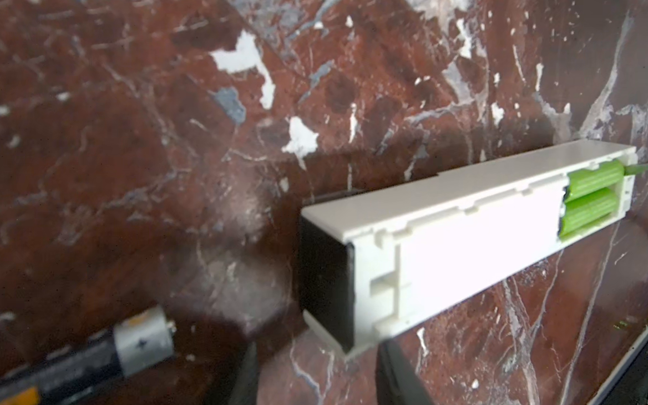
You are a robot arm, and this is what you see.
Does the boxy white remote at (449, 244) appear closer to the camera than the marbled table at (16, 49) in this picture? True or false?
false
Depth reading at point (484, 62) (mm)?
125
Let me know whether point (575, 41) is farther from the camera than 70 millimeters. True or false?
true
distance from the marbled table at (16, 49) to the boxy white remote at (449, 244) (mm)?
98
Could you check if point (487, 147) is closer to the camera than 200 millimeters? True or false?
true
